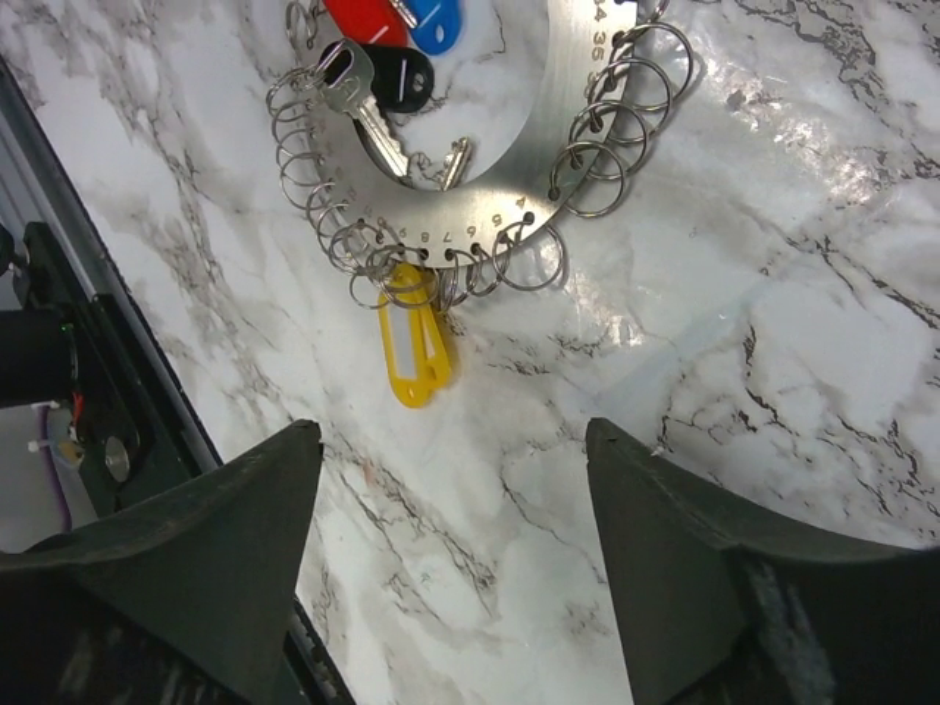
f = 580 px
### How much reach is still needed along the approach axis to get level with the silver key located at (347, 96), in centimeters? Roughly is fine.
13

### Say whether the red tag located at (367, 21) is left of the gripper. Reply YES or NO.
YES

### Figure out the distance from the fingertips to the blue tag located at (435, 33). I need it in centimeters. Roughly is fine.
14

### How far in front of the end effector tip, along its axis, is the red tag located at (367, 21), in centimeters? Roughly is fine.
14

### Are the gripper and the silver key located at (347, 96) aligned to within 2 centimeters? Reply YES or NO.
NO

